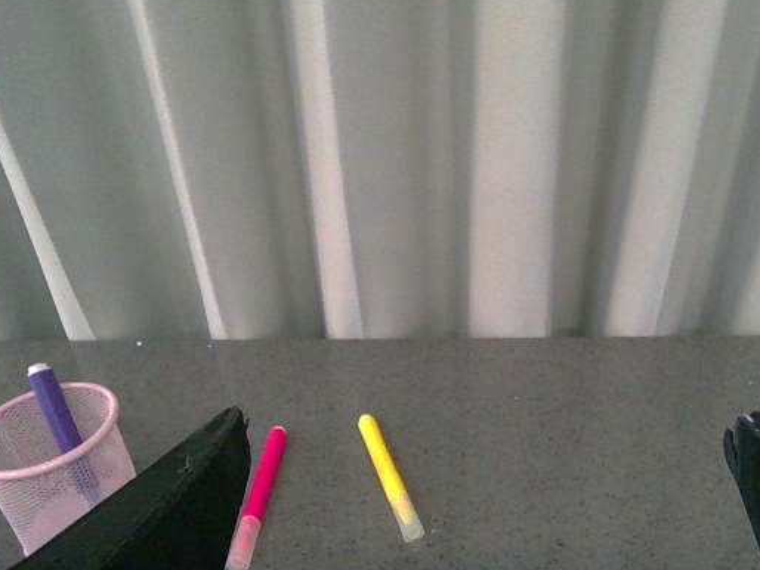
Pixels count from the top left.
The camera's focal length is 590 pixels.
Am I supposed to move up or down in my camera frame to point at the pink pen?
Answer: Direction: down.
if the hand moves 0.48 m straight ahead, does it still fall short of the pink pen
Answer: No
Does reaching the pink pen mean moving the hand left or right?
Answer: Easy: left.
